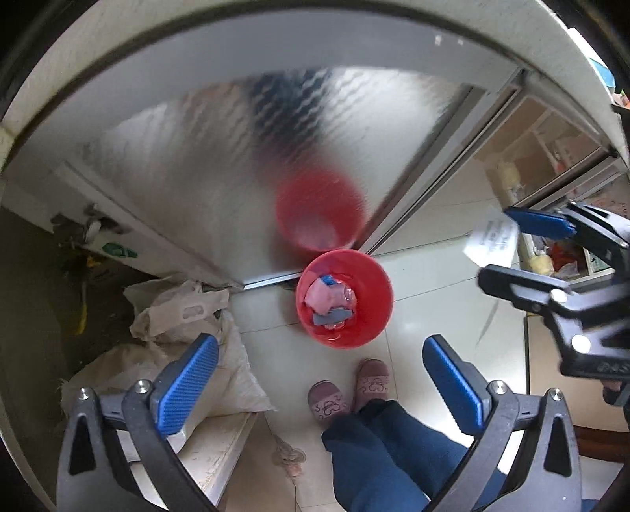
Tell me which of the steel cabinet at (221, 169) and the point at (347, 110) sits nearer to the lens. The point at (347, 110).
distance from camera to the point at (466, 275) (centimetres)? 79.0 centimetres.
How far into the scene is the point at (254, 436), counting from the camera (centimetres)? 56.3 centimetres.
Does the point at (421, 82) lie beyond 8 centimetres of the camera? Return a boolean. True
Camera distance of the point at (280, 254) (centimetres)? 49.4 centimetres.
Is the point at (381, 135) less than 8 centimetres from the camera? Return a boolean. False
